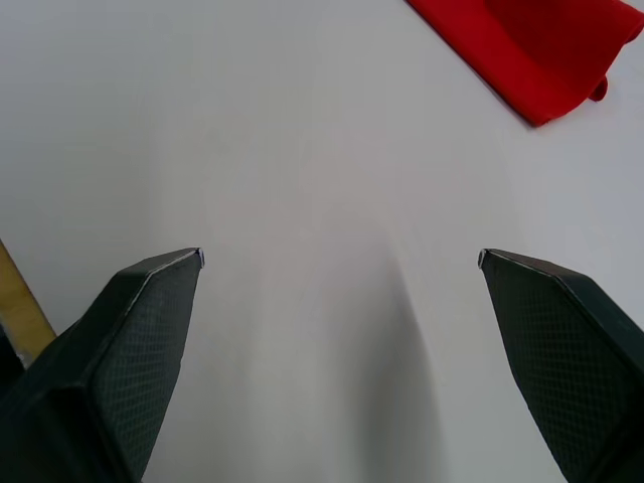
> camera to pixel (x=472, y=75) distance pls
I need it in millimetres.
Pixel (x=472, y=75) sits 203 millimeters from the camera.
> How far away does pixel (x=436, y=31) sit from the point where this was shot in millimetres?
Looking through the camera, pixel (x=436, y=31) is about 209 millimeters away.
> How far is pixel (x=511, y=60) from where the picture was taken in millimetres?
The estimated depth of pixel (x=511, y=60) from the camera is 207 millimeters.
> Would you say pixel (x=571, y=322) or pixel (x=315, y=223) is farther from the camera?
Of pixel (x=571, y=322) and pixel (x=315, y=223), the one sitting further away is pixel (x=315, y=223).
> is pixel (x=338, y=311) further away than 200 millimeters from cam
Answer yes or no.
no
> How far does pixel (x=156, y=309) lie from the point of view of this shot in millimetres?
Pixel (x=156, y=309) has a depth from the camera of 71 millimeters.
> How much is the distance from pixel (x=571, y=322) to pixel (x=472, y=75) in millimetres?
Measured in 3D, the distance from pixel (x=571, y=322) to pixel (x=472, y=75) is 174 millimeters.
